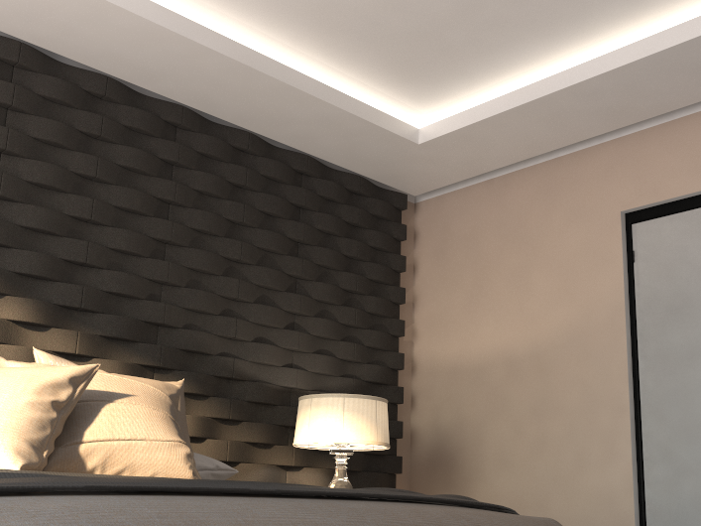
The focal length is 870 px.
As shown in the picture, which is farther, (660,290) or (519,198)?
(519,198)

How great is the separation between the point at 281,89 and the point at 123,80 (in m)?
0.76

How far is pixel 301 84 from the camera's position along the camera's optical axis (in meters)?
4.18

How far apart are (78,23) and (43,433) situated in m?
1.93

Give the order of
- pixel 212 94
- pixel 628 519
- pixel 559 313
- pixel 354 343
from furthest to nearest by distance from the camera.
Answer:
pixel 354 343 → pixel 559 313 → pixel 212 94 → pixel 628 519

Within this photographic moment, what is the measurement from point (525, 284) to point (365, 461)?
1323mm

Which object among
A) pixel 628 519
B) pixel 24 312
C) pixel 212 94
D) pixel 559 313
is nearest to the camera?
pixel 24 312

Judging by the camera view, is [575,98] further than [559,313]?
No

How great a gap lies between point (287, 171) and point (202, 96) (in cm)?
68

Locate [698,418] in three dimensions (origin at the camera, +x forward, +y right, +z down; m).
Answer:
(3.90, 1.60, 0.71)

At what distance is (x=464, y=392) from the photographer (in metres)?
4.92

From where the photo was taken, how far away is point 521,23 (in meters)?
3.86

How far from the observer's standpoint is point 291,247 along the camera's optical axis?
4.72 meters

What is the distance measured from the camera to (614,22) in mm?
3806

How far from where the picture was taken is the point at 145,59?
13.0 feet

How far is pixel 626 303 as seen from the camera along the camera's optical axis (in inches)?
168

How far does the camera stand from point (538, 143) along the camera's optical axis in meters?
4.62

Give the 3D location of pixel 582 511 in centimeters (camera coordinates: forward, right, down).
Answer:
(418, 114, 122)

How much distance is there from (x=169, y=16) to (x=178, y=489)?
8.10ft

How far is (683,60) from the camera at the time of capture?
3.73 meters

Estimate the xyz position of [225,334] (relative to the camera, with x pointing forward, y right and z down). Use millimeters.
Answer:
(4295, -607, 352)

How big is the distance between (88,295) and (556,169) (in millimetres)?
2534

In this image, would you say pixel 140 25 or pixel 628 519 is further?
pixel 628 519
